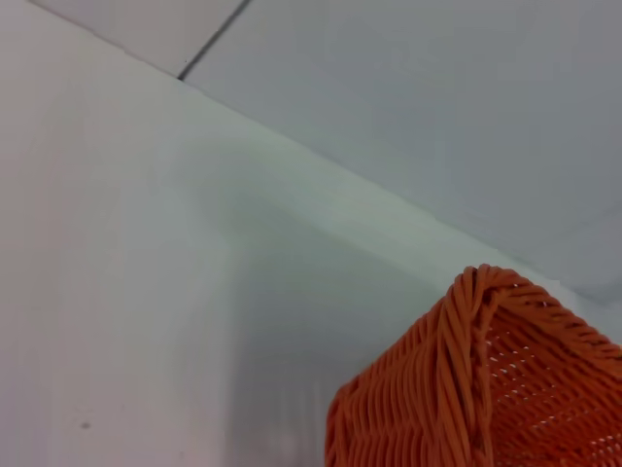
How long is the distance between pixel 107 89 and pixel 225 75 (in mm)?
77

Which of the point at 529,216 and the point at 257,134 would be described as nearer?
the point at 257,134

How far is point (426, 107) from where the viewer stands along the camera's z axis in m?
0.401

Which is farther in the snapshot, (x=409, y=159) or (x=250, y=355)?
(x=409, y=159)

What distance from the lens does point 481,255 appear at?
548 mm

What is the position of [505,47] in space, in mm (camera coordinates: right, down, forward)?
(120, -113, 357)

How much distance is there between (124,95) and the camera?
33.2cm

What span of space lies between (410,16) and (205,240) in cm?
17.1

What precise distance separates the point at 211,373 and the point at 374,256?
0.590ft

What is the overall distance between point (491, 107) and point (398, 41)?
0.090 metres

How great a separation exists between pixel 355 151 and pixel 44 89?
0.723 ft

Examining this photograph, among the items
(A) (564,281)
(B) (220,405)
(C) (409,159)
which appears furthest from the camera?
(A) (564,281)

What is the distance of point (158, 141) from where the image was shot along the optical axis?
0.334m

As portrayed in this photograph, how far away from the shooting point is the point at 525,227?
537 millimetres

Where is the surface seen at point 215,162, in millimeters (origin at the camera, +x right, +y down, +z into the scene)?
(-54, -44, 358)

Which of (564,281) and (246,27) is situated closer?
(246,27)

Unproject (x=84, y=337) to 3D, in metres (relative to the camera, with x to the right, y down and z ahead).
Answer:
(-0.092, 0.042, 0.250)

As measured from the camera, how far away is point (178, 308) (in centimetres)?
29.0

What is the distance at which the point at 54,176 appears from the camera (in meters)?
0.277

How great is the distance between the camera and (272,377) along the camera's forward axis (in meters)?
0.311

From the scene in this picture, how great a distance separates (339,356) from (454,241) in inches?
8.44

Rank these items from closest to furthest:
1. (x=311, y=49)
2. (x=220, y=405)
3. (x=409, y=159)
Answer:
(x=220, y=405)
(x=311, y=49)
(x=409, y=159)

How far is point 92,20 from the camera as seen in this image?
1.086 feet
